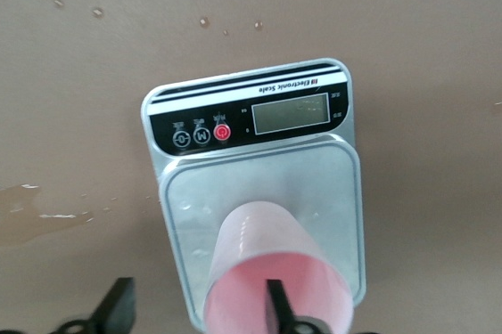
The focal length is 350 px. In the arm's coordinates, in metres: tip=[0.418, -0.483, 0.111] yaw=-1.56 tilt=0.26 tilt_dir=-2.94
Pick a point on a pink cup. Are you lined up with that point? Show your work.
Pink cup: at (263, 245)
Going straight down, the gripper lands at: (200, 209)
Error right in the picture ≈ 0.033 m
Error up in the picture ≈ 0.017 m, after correcting for the viewing angle (in raw pixels, the point is below the landing spot)
Picture right, in the arm's axes = (cos(yaw), sin(yaw)) = (cos(-1.56), sin(-1.56)) = (0.011, -1.000)
Picture up, in the arm's axes = (-sin(yaw), cos(yaw)) = (1.000, 0.011)
Move = error right × picture right + error up × picture up = 0.033 × (0.011, -1.000) + 0.017 × (1.000, 0.011) = (0.017, -0.033) m
Target = tip + move = (0.418, -0.483) + (0.017, -0.033) = (0.435, -0.516) m
Length of the move = √(0.017² + (-0.033)²) = 0.037 m
Lined up (within 0.02 m)? 0.037 ≥ 0.02, so no
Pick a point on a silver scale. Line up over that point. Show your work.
Silver scale: at (259, 134)
Going straight down, the gripper lands at: (200, 209)
Error right in the picture ≈ 0.045 m
Error up in the picture ≈ 0.051 m
Picture right, in the arm's axes = (cos(yaw), sin(yaw)) = (cos(-1.56), sin(-1.56)) = (0.011, -1.000)
Picture up, in the arm's axes = (-sin(yaw), cos(yaw)) = (1.000, 0.011)
Move = error right × picture right + error up × picture up = 0.045 × (0.011, -1.000) + 0.051 × (1.000, 0.011) = (0.051, -0.044) m
Target = tip + move = (0.418, -0.483) + (0.051, -0.044) = (0.469, -0.527) m
Length of the move = √(0.051² + (-0.044)²) = 0.067 m
Lined up to begin with (within 0.02 m)? 0.067 ≥ 0.02, so no
